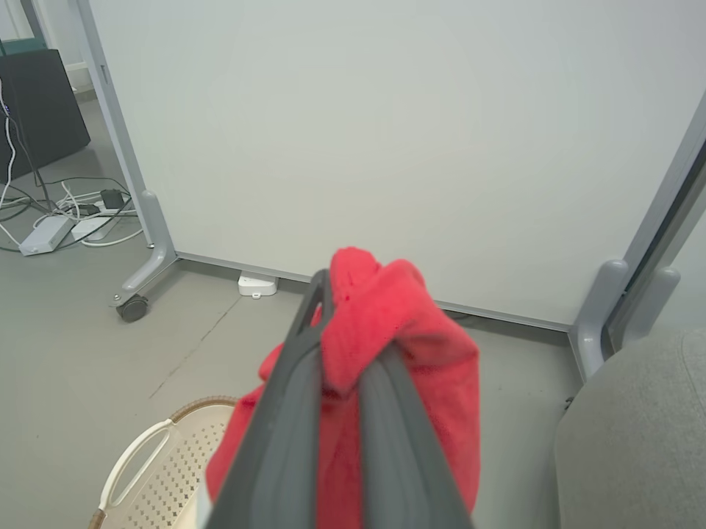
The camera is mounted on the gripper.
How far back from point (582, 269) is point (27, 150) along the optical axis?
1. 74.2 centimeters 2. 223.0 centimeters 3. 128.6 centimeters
1.
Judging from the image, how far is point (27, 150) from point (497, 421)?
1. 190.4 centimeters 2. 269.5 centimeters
1.
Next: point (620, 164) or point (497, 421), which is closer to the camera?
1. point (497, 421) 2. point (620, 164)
2.
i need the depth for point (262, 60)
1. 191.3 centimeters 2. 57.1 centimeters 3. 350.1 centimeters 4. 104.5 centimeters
2.
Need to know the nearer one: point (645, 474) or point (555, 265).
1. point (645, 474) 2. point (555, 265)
1.
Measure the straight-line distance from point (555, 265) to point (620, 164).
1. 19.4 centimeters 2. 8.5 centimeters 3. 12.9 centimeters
1.
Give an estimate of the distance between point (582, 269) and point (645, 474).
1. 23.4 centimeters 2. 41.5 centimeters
2.
